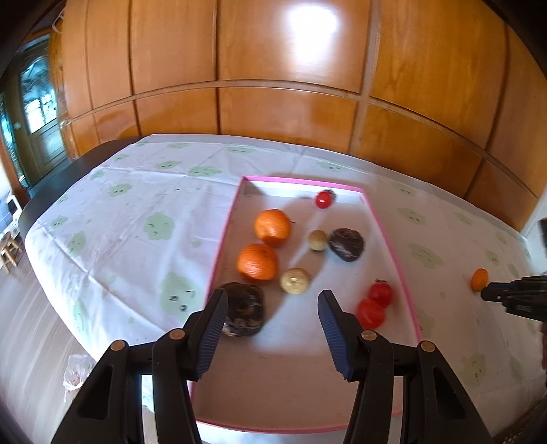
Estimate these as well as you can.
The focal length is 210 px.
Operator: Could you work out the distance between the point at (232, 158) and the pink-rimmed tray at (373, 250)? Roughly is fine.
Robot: ~321 mm
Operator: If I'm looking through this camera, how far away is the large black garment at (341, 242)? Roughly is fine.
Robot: no large black garment visible
